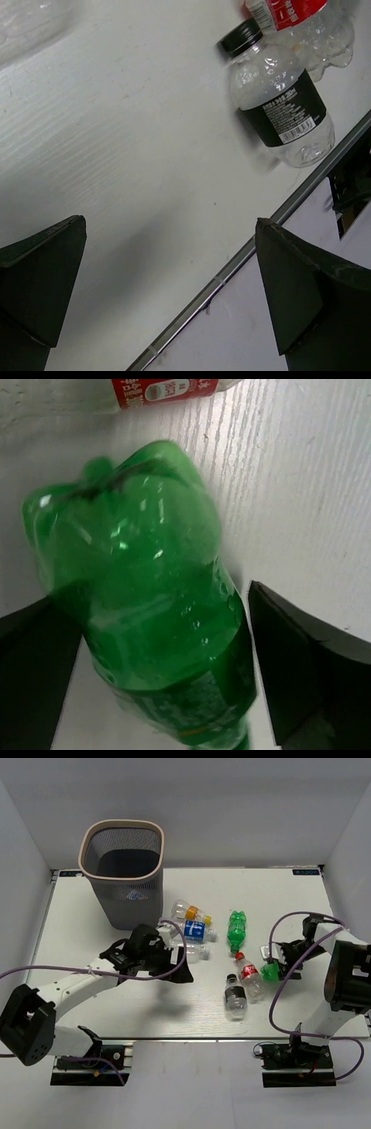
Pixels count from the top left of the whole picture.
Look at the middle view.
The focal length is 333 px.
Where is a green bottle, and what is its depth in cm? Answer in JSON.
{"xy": [139, 564], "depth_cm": 9.4}
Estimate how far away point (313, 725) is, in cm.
7.7
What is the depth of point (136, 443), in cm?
13.7
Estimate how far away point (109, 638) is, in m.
0.100
